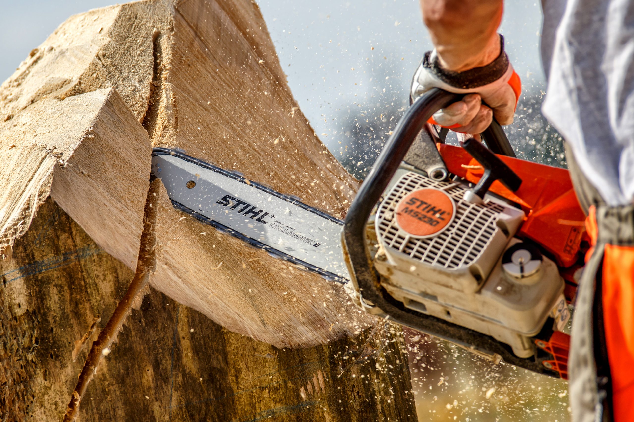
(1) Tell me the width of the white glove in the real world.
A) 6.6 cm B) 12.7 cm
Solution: B)
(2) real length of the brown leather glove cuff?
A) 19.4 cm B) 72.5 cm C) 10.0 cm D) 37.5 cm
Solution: C)
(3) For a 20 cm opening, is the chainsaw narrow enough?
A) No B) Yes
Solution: A)
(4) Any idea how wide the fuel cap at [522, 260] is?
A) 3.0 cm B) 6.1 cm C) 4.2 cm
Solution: C)
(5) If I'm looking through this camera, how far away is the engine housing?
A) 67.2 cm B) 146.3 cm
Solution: A)
